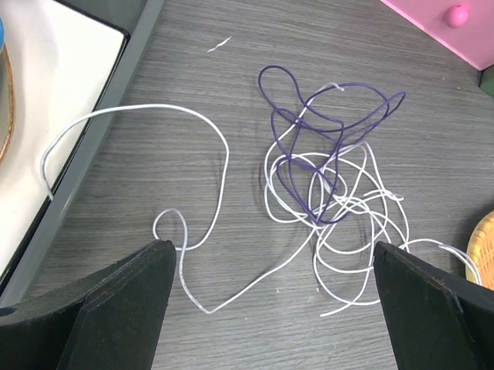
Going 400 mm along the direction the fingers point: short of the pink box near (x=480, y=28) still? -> nope
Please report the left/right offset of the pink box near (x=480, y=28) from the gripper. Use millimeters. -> 199 mm right
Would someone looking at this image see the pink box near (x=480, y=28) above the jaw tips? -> yep
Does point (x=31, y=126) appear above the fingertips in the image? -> yep
